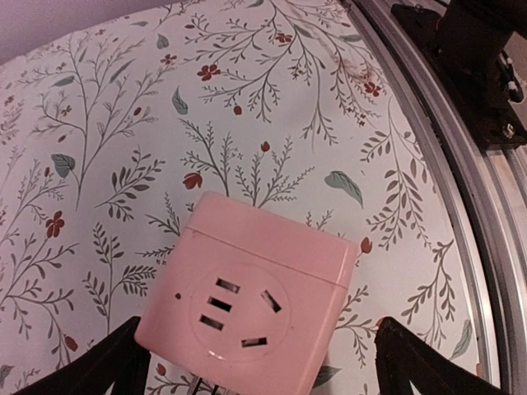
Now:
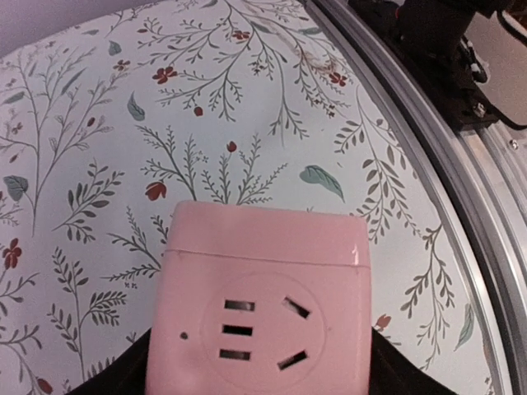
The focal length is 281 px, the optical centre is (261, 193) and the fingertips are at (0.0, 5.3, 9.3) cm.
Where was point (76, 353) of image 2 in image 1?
[104, 317]
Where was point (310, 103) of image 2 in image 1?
[342, 110]
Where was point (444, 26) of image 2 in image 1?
[480, 43]
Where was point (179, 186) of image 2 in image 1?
[213, 178]
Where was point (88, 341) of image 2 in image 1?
[117, 307]
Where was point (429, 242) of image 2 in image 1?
[438, 255]
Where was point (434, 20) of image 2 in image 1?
[472, 36]
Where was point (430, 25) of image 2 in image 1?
[468, 41]
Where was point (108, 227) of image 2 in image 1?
[146, 209]
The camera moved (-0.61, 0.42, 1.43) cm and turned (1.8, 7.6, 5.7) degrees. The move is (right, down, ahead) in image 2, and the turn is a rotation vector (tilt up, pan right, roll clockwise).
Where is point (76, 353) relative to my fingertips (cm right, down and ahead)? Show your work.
Same point in image 1: (104, 317)
Lens distortion: too large to triangulate
Estimated depth ≈ 10.2 cm
Right of the camera ≈ -9.1 cm
Down from the camera ≈ 7.9 cm
From the fingertips = (right, down, depth) − fingertips = (-9.1, 7.9, 10.2) − (0.0, 5.3, 9.3) = (-9.1, 2.6, 0.9) cm
Would the fingertips close on that exact spot? no
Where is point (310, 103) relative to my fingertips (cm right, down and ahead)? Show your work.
Same point in image 1: (342, 110)
Lens distortion: too large to triangulate
Estimated depth ≈ 17.9 cm
Right of the camera ≈ 3.2 cm
Down from the camera ≈ -6.0 cm
From the fingertips = (right, down, depth) − fingertips = (3.2, -6.0, 17.9) − (0.0, 5.3, 9.3) = (3.2, -11.3, 8.6) cm
Would the fingertips close on that exact spot? no
